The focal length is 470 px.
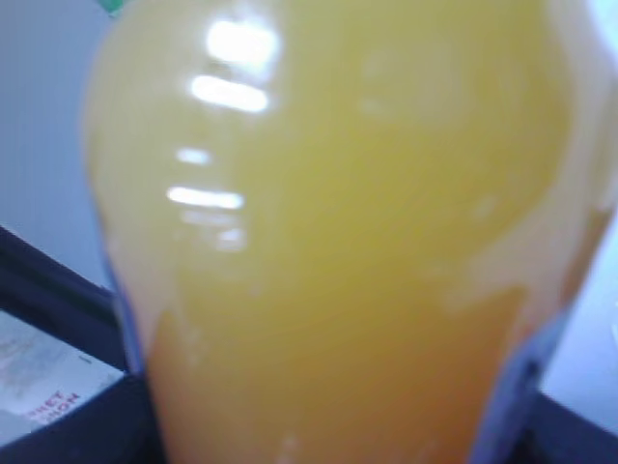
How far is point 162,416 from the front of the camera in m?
0.076

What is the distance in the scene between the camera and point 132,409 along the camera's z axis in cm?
7.5

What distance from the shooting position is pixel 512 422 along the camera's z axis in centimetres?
7.3

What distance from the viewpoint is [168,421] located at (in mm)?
78

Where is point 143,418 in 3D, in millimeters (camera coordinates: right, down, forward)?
(-25, 30, 72)

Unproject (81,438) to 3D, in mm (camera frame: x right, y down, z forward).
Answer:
(-32, 30, 66)

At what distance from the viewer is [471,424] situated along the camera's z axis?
8.3cm

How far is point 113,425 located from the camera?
7.0 cm

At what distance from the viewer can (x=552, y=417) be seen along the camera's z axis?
7.3 cm

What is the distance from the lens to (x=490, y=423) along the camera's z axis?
77 mm

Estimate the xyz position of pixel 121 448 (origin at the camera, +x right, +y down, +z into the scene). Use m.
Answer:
(-0.025, 0.030, 0.064)

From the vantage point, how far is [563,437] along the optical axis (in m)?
0.067
